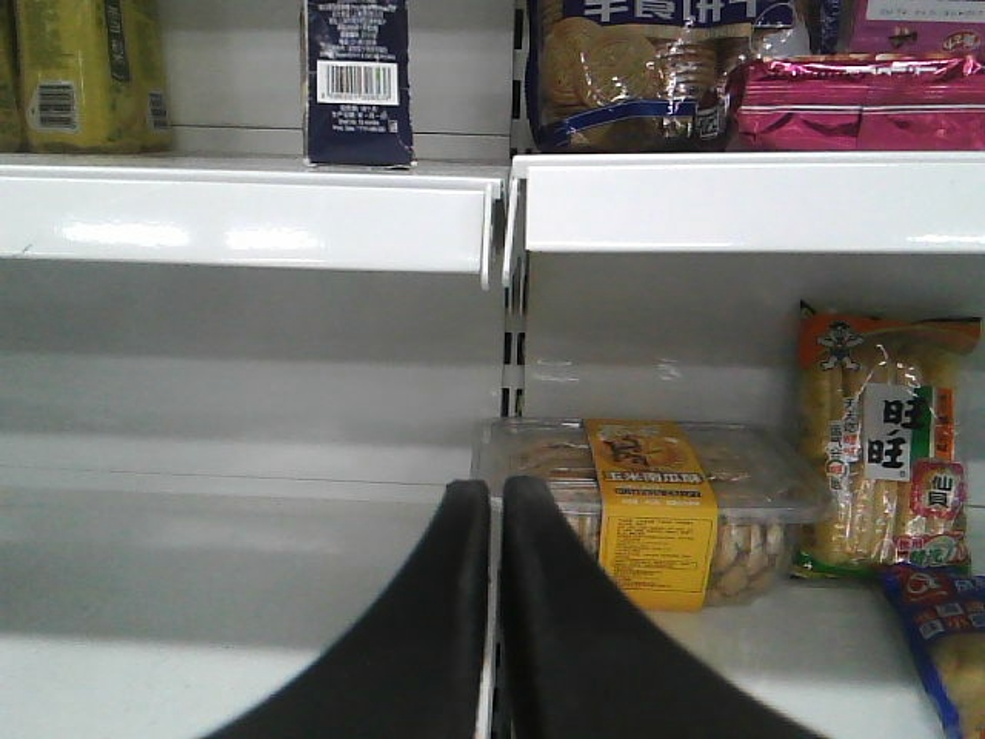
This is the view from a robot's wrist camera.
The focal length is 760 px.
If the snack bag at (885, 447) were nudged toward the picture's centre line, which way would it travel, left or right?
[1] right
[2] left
[2]
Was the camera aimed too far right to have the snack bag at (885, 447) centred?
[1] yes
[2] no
[2]
